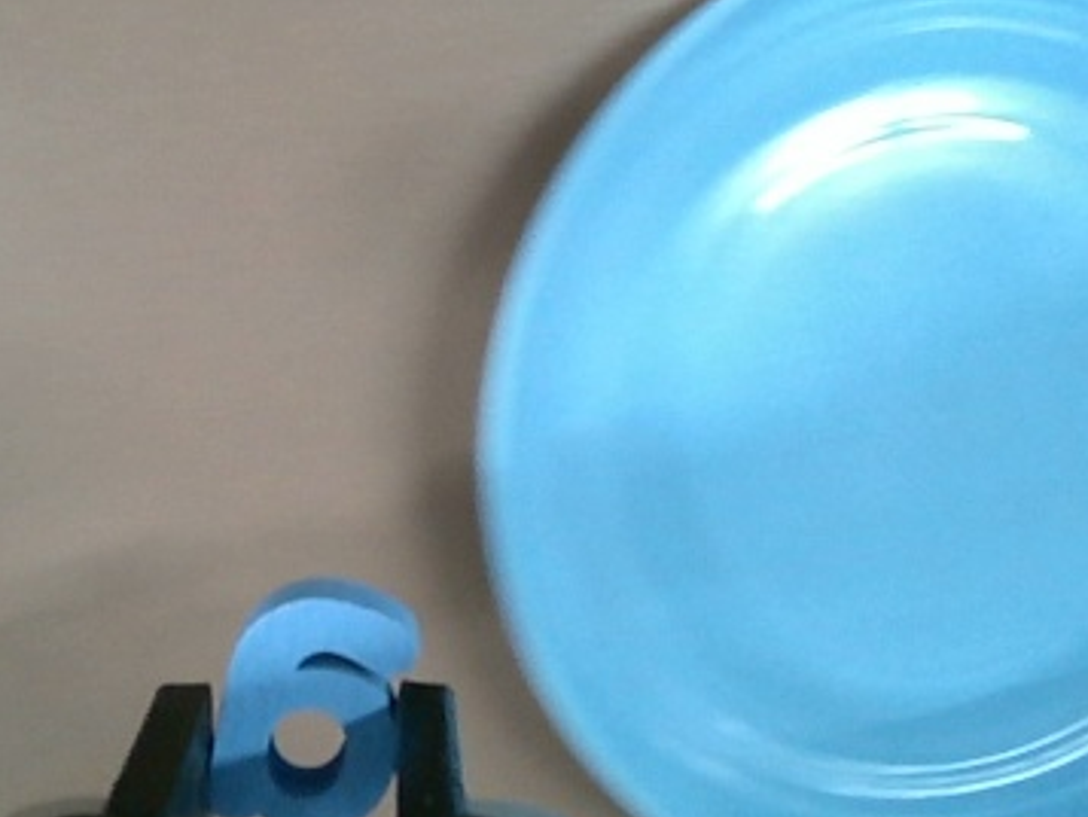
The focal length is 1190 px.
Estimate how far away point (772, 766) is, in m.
0.239
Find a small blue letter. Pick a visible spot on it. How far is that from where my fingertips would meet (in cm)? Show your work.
Where the fingertips would meet: at (301, 789), depth ≈ 16.4 cm
Small blue letter: at (312, 705), depth ≈ 14.8 cm
Forward = object depth - fingertip depth = 14.8 - 16.4 = -1.6 cm
Right of the fingertips ≈ 0.2 cm
Down from the fingertips ≈ -1.7 cm
Straight-line distance = √(forward² + right² + down²) = √((-1.6)² + 0.2² + (-1.7)²) = 2.3 cm
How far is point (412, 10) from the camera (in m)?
0.228
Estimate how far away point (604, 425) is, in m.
0.232
